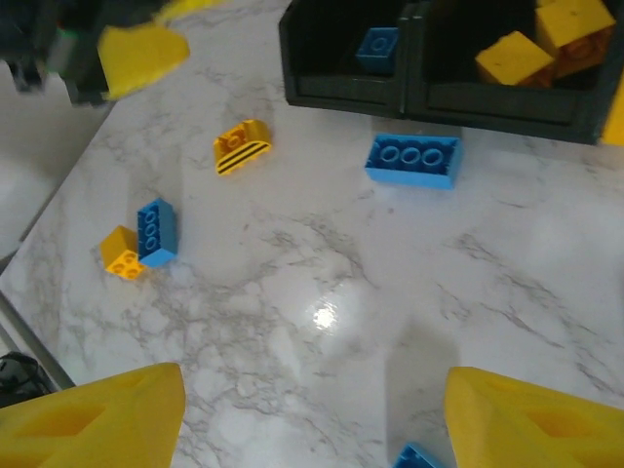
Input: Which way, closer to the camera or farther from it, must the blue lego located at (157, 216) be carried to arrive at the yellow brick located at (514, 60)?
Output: Closer.
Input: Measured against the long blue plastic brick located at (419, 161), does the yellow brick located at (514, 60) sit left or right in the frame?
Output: Right.
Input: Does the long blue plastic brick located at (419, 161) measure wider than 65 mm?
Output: No.
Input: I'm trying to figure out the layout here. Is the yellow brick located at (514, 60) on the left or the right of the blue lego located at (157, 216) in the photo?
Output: Right.
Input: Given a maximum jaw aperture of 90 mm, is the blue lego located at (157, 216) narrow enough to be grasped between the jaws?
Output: Yes.
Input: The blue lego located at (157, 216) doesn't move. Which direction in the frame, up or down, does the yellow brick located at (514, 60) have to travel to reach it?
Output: Down.
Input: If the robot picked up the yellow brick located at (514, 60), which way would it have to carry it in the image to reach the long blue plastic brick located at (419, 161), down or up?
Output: Down.
